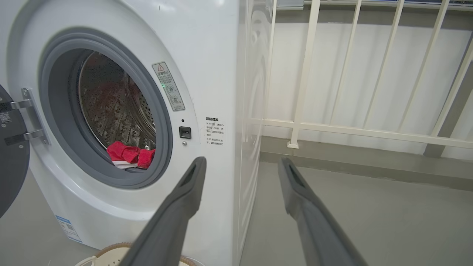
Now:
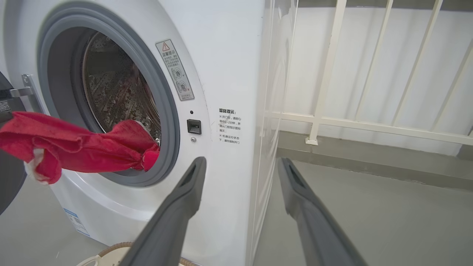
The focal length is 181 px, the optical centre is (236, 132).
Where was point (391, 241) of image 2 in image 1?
[364, 231]
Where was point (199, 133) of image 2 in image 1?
[189, 137]
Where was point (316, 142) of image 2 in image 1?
[297, 146]
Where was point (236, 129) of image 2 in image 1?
[220, 133]
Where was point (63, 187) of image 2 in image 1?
[58, 195]
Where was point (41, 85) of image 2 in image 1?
[40, 98]
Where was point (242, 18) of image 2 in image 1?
[222, 49]
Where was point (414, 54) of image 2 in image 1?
[379, 64]
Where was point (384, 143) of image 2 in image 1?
[358, 145]
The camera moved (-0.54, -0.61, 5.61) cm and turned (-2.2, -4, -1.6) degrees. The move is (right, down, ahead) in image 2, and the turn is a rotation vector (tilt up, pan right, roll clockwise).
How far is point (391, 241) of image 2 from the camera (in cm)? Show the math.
Same point in image 1: (364, 231)
Lens distortion: too large to triangulate
Estimated depth ≈ 57.2 cm
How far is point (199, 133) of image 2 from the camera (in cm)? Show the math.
Same point in image 1: (189, 137)
Lens distortion: small
With the camera's turn undone = (189, 137) rotated by (2.2, 4, 1.6) degrees = (202, 129)
Parallax in y = 129 - 133 = -4 px, too small to triangulate
Estimated depth ≈ 27.1 cm
